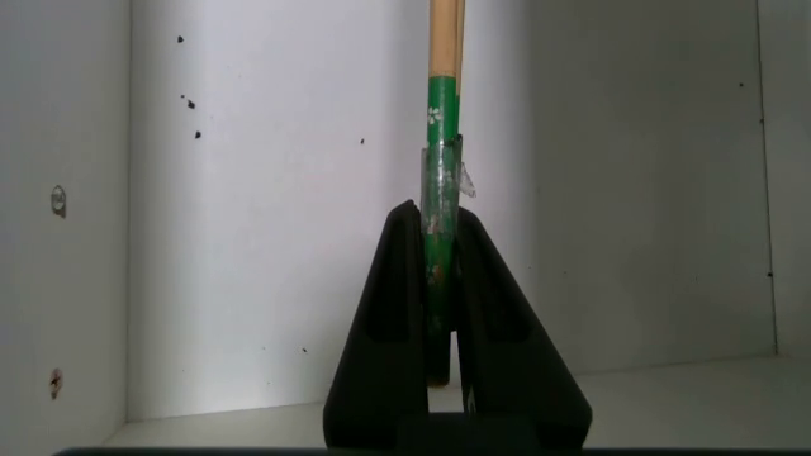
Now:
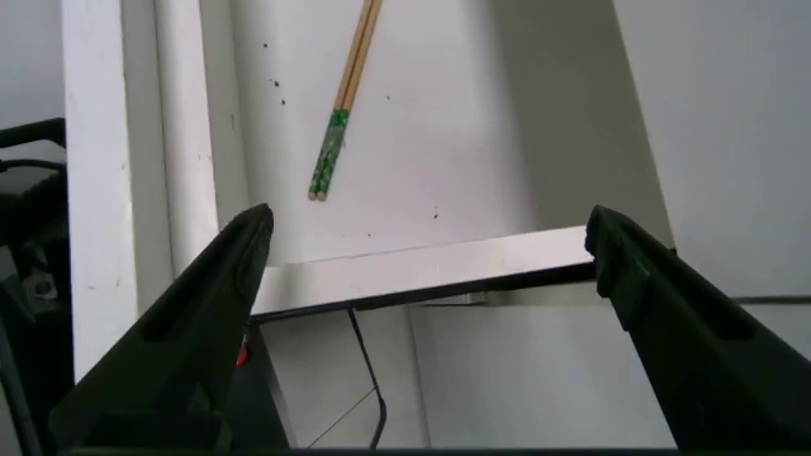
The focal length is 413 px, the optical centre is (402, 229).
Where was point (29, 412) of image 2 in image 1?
out of view
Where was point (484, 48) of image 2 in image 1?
[486, 70]
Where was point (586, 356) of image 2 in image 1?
out of view
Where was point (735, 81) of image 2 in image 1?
out of view
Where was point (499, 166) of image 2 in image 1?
hidden
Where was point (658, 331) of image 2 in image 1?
on the gripper
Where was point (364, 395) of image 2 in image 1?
out of view
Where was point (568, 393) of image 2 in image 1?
out of view
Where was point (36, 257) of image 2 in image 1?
out of view
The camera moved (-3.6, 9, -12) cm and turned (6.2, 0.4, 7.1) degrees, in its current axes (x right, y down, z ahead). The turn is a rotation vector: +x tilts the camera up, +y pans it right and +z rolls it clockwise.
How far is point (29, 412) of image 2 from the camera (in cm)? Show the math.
Match in image 1: out of view, so can't triangulate
Depth by eye ≈ 37.7 cm
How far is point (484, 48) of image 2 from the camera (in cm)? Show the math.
Match in image 1: (486, 70)
Lens distortion: small
With the camera's turn undone = (486, 70) rotated by (-6.2, -0.4, -7.1) degrees = (463, 111)
Shift in y = 111 − 48 = 63 px
Pixels from centre = 111 − 229 = -118 px
Depth = (focal length × move down − pixels from centre × move ahead) / shift = (413 × 9 − (-118) × (-12)) / 63 = (3717 − 1416) / 63 = 2301 / 63 = 36.5 cm
